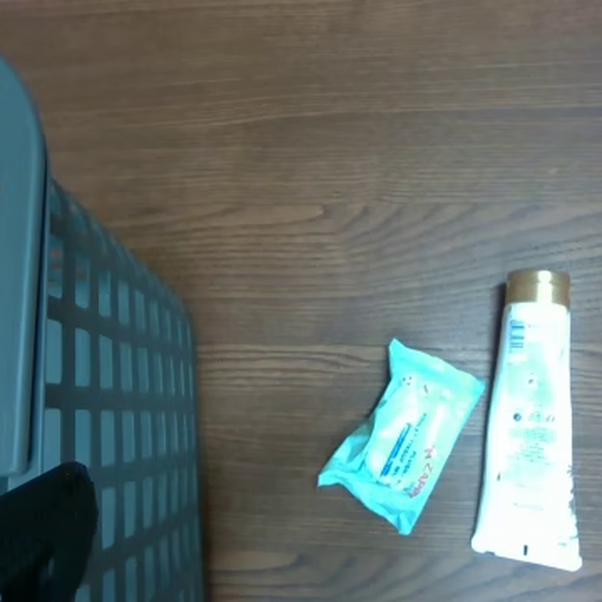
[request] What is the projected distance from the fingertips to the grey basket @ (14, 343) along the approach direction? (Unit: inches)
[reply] The axial distance from the jaws to the grey basket @ (14, 343) is 3.0 inches.
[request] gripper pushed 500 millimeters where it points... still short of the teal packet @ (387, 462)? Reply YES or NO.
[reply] NO
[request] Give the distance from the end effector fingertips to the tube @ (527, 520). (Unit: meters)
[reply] Distance from the claw tips to the tube @ (527, 520) is estimated at 0.332 meters.
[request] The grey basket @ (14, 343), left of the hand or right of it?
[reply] With the gripper as reference, the grey basket @ (14, 343) sits to the left.
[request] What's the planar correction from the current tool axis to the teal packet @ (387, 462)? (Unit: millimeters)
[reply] In the end effector's frame, pointing the fingers straight at the teal packet @ (387, 462) calls for a shift of 11 millimeters to the right and 209 millimeters down.
